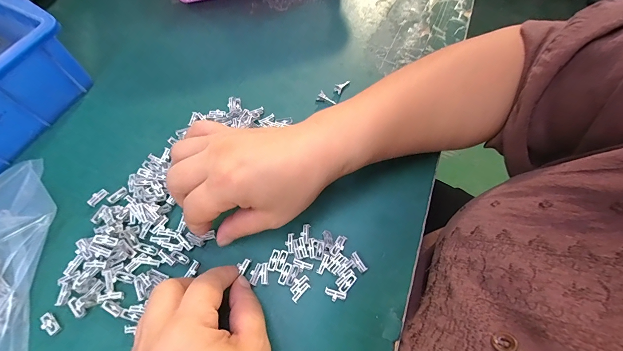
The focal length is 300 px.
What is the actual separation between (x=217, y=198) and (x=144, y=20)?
0.298 metres

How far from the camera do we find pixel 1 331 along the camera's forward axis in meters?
0.214

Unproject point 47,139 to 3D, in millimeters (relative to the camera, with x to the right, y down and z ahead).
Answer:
(-254, -34, 286)

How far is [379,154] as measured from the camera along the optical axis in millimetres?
227

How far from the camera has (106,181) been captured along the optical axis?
0.268 meters

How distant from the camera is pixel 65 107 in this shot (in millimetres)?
299

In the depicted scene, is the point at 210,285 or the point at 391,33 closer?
the point at 210,285

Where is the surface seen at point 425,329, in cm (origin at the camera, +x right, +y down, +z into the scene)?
(8.1, 11.0, 21.2)

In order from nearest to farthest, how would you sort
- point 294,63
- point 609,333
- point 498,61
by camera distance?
1. point 609,333
2. point 498,61
3. point 294,63

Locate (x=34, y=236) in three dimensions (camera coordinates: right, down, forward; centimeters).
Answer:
(-21.9, 4.8, 23.6)

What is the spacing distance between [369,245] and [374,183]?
5.7cm

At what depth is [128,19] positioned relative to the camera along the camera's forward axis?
0.359 meters

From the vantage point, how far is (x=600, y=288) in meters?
0.151

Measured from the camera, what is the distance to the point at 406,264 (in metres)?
0.239

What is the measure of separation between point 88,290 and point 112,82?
0.688ft

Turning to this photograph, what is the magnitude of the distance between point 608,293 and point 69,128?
42.4 centimetres

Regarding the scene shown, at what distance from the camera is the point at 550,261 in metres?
0.173

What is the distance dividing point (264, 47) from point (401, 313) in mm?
302

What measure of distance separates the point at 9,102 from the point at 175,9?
199 millimetres

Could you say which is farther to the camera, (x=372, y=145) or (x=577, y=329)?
(x=372, y=145)

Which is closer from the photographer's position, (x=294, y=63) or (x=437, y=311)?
(x=437, y=311)

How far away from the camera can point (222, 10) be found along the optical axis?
1.194 ft

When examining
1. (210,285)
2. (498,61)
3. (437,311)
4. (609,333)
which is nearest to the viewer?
(609,333)
